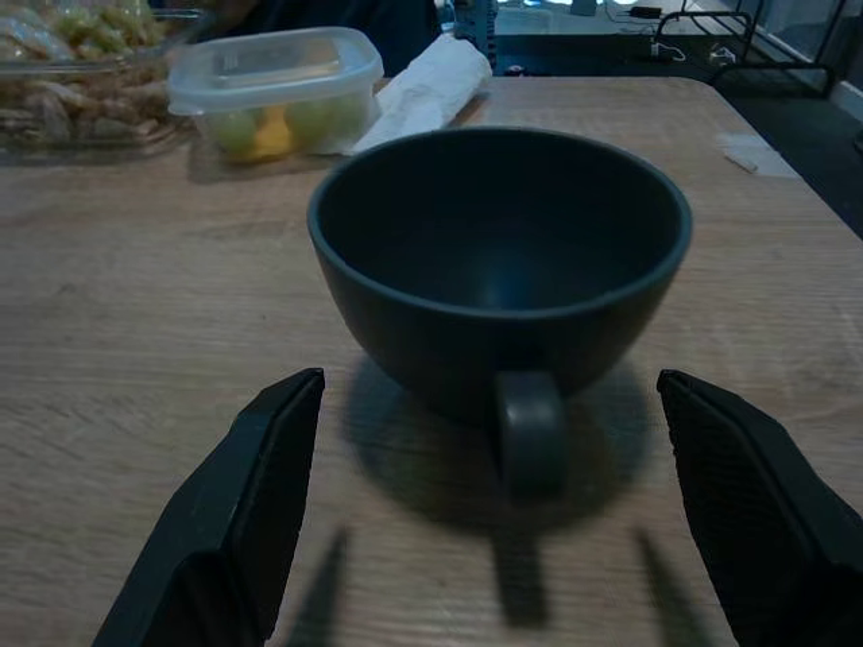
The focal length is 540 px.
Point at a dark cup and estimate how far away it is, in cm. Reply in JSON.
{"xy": [500, 263], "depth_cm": 19.2}
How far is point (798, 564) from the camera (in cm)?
6.5
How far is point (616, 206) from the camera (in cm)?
16.4
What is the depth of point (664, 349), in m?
0.20
